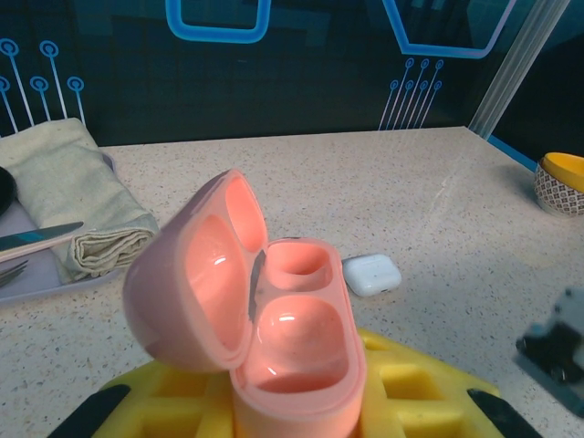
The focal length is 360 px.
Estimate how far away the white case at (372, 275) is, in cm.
38.8
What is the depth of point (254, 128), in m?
0.574
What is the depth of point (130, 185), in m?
0.434
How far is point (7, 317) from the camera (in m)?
0.283
